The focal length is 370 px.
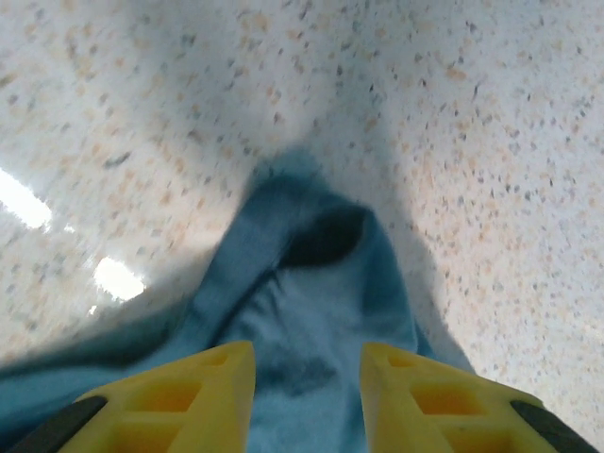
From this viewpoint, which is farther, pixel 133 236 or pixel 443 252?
pixel 443 252

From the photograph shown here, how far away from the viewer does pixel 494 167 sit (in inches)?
5.63

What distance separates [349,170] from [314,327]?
6.7 centimetres

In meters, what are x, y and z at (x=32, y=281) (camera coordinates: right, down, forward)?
(-0.087, 0.018, 0.117)

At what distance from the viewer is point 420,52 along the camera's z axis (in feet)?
0.38

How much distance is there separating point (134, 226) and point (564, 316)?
216mm

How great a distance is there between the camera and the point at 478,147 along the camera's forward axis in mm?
137

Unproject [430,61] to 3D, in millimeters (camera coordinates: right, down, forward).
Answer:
(42, -54, 119)

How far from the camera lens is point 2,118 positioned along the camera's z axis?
0.318ft

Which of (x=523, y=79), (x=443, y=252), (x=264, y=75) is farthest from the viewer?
(x=443, y=252)

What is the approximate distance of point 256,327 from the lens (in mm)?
146

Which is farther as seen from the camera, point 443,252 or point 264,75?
point 443,252

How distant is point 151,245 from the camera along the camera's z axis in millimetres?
122

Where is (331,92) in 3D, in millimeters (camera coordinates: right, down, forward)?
(9, -42, 115)

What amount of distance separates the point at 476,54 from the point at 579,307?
0.15m

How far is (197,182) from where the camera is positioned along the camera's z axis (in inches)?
4.60

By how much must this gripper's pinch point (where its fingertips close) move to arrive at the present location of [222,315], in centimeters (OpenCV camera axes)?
(-3.1, 0.0, 4.6)

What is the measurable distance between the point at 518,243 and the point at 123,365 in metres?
0.17

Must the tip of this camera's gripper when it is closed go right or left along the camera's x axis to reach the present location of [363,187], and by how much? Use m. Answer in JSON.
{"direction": "right", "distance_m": 0.021}

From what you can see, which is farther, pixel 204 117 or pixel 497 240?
pixel 497 240

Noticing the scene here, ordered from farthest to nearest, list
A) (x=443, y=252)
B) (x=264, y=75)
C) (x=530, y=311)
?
(x=530, y=311) > (x=443, y=252) > (x=264, y=75)

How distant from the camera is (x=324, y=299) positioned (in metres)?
0.14

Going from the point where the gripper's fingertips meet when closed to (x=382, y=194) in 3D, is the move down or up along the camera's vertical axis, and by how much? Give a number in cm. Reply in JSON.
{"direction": "up", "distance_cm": 4.6}

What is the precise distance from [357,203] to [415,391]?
76 mm

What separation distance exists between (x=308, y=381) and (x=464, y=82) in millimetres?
138

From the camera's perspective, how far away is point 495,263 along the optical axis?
165 millimetres

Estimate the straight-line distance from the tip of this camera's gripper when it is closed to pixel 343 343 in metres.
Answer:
0.07
